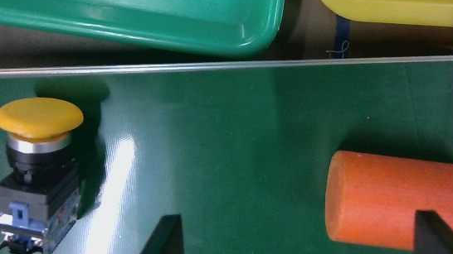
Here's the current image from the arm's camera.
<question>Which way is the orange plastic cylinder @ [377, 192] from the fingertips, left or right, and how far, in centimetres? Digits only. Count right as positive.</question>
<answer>4</answer>
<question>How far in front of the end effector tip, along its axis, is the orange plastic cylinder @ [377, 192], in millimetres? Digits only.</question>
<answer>34</answer>
